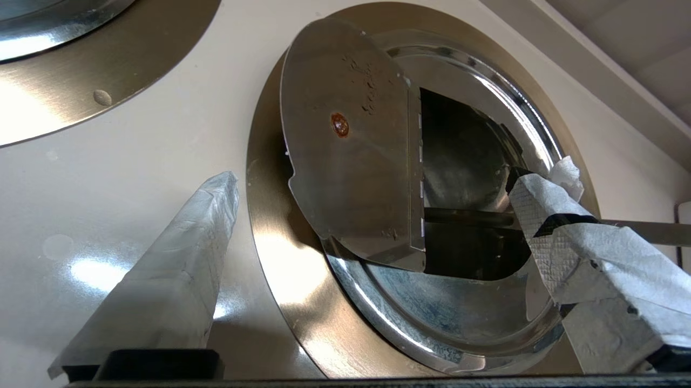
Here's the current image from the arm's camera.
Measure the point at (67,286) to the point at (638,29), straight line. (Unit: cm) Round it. 45 cm
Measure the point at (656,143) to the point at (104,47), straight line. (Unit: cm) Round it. 51 cm
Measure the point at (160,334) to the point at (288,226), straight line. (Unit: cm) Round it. 11 cm
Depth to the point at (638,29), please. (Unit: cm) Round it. 31 cm
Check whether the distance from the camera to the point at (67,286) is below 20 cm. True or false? true
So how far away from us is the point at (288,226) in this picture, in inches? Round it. 7 in
